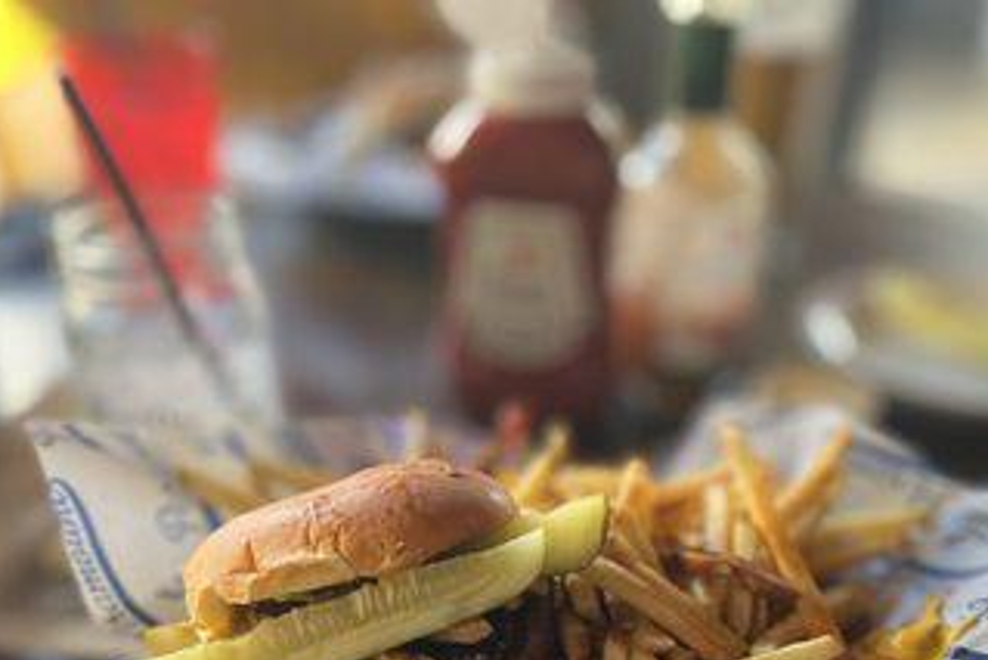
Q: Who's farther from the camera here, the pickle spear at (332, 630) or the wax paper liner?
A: wax paper liner
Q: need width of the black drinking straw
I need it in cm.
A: 0.7
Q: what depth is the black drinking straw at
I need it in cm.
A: 69.5
